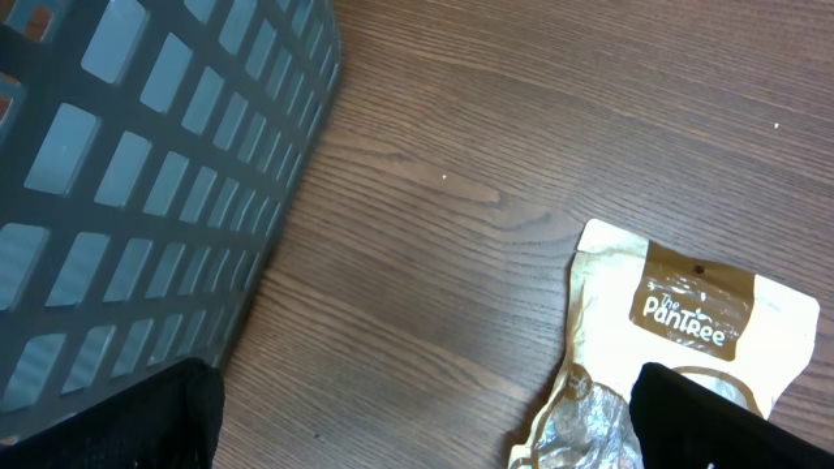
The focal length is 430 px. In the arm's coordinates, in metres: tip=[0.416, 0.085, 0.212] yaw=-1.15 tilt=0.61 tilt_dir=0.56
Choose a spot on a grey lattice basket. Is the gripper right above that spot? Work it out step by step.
Grey lattice basket: pixel (166, 93)
Where the gripper would land: (444, 324)
Offset right in the picture ≈ -0.095 m
Offset up in the picture ≈ 0.091 m
Picture right, in the arm's axes = (cos(yaw), sin(yaw)) = (cos(-1.15), sin(-1.15)) = (0.408, -0.913)
Picture up, in the arm's axes = (-sin(yaw), cos(yaw)) = (0.913, 0.408)
Move = offset right * picture right + offset up * picture up = -0.095 * (0.408, -0.913) + 0.091 * (0.913, 0.408) = (0.044, 0.124) m
Target = tip + move = (0.416, 0.085) + (0.044, 0.124) = (0.460, 0.209) m
Distance to move = sqrt(0.044^2 + 0.124^2) = 0.132 m
Lined up (within 0.02 m)? 0.132 >= 0.02, so no
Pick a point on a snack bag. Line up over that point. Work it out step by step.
Snack bag: pixel (667, 308)
Where the gripper would land: (444, 324)
Offset right in the picture ≈ 0.147 m
Offset up in the picture ≈ 0.014 m
Picture right, in the arm's axes = (cos(yaw), sin(yaw)) = (cos(-1.15), sin(-1.15)) = (0.408, -0.913)
Picture up, in the arm's axes = (-sin(yaw), cos(yaw)) = (0.913, 0.408)
Move = offset right * picture right + offset up * picture up = 0.147 * (0.408, -0.913) + 0.014 * (0.913, 0.408) = (0.073, -0.128) m
Target = tip + move = (0.416, 0.085) + (0.073, -0.128) = (0.489, -0.043) m
Distance to move = sqrt(0.073^2 + (-0.128)^2) = 0.147 m
Lined up to begin with (within 0.02 m)? 0.147 >= 0.02, so no
